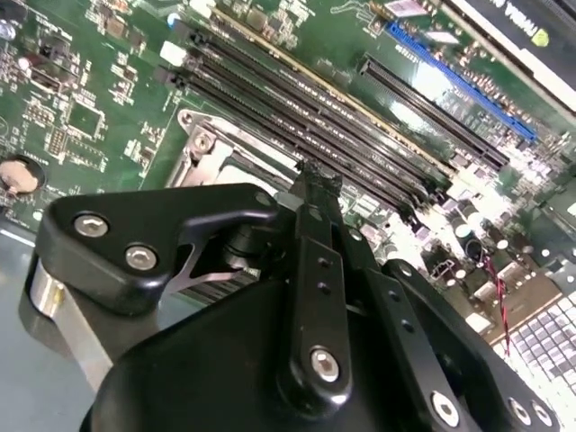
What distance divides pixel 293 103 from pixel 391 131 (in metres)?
0.050

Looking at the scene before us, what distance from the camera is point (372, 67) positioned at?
154 mm

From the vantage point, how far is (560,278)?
189mm

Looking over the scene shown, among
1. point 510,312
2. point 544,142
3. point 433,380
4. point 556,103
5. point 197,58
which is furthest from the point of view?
point 510,312

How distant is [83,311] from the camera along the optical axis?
0.067 meters

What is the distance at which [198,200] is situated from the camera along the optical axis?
0.097m

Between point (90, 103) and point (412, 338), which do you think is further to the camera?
point (90, 103)

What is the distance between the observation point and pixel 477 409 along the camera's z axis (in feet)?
0.263

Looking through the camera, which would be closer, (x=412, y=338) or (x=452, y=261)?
(x=412, y=338)

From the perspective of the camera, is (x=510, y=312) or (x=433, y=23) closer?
(x=433, y=23)

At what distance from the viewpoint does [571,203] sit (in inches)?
7.25

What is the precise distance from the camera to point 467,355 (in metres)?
0.090

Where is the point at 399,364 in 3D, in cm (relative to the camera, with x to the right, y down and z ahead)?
(2.2, 3.0, 7.0)

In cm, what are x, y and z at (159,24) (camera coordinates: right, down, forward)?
(-5.7, -8.5, 15.8)

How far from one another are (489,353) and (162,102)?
0.169m

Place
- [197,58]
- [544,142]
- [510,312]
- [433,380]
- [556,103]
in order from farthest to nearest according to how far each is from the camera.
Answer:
[510,312] → [544,142] → [197,58] → [556,103] → [433,380]

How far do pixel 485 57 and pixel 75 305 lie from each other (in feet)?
0.397

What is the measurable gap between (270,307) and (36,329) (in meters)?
0.053

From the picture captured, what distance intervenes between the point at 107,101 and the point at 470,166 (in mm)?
188

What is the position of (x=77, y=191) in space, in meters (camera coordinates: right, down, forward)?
(-0.120, -0.013, 0.204)

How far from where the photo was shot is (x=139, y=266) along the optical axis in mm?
69

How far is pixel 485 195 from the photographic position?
0.197 meters
